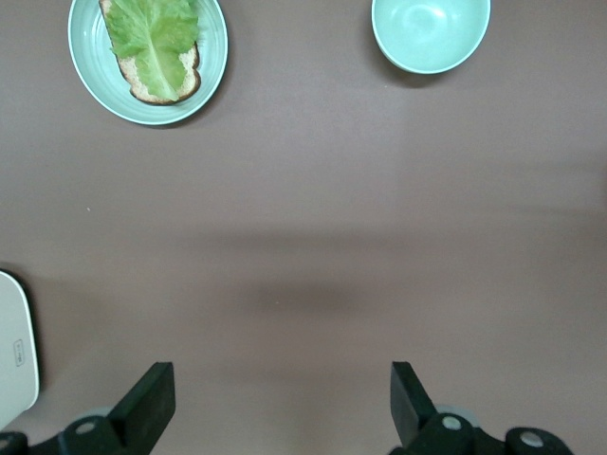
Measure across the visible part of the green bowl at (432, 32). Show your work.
Real size ≈ 12.3 cm
Edges: (375, 37), (483, 37)
Apparent size = 483 − 375 = 108 px
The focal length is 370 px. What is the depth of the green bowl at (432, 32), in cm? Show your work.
Depth = focal length × real size ÷ apparent size = 370 × 12.3 ÷ 108 = 42.1 cm
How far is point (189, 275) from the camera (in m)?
0.539
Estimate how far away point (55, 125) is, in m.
0.501
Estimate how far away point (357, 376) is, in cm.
56.4
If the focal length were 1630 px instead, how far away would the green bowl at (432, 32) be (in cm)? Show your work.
Depth = focal length × real size ÷ apparent size = 1630 × 12.3 ÷ 108 = 185.6 cm
